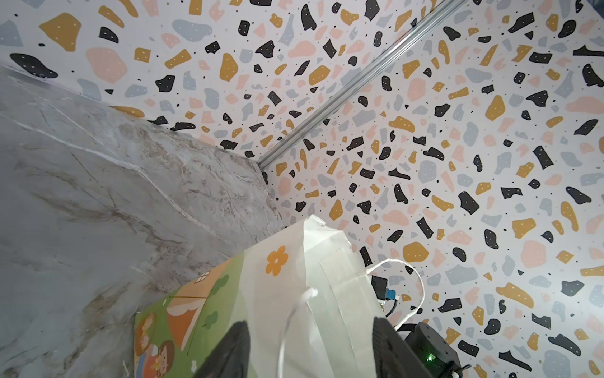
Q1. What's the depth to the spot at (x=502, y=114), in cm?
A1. 61.1

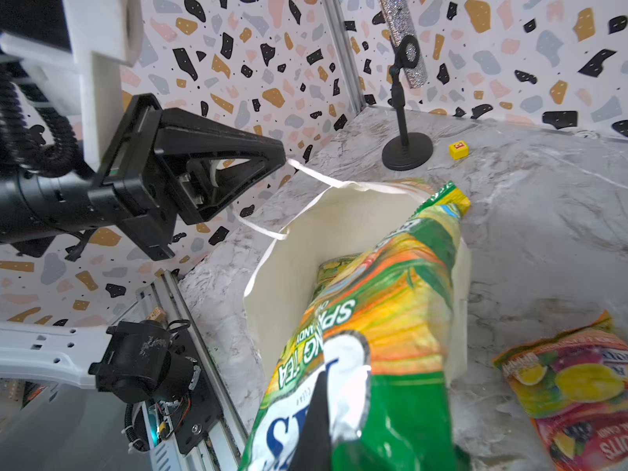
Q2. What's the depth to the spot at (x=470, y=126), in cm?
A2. 56.3

